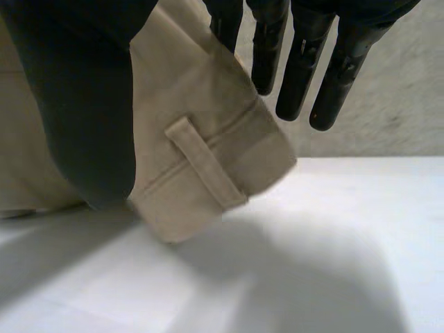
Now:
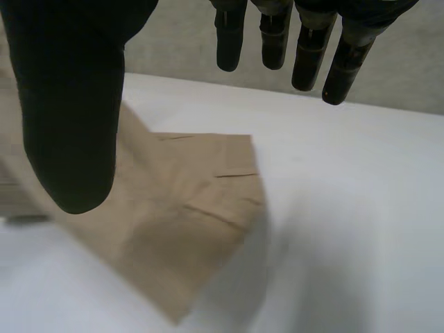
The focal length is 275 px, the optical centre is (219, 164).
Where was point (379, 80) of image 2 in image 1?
[432, 126]
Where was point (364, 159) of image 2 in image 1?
out of view
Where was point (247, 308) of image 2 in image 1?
out of view
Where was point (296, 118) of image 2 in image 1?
[361, 175]
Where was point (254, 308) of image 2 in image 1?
out of view
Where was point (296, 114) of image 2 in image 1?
[355, 173]
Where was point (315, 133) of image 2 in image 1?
[411, 187]
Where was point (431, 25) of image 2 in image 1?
out of view
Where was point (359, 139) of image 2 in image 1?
out of view
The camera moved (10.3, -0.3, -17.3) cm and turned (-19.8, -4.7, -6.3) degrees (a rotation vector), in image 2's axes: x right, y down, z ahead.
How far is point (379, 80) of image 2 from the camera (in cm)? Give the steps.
In image 1: (432, 126)
Lens distortion: small
With the camera's turn undone = (432, 126) rotated by (19.8, 4.7, 6.3) degrees = (506, 44)
Shift in x = 506 - 379 = 127 px
Pixels from centre = 506 - 219 = 287 px
Depth = (focal length · move right - pixels from centre · move ahead) / shift = (275 · 10.3 - 287 · (-17.3)) / 127 = (2832.5 - (-4965.1)) / 127 = 7797.6 / 127 = 61.4 cm
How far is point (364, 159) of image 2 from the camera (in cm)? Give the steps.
In image 1: out of view, so can't triangulate
Depth by eye ≈ 40.7 cm
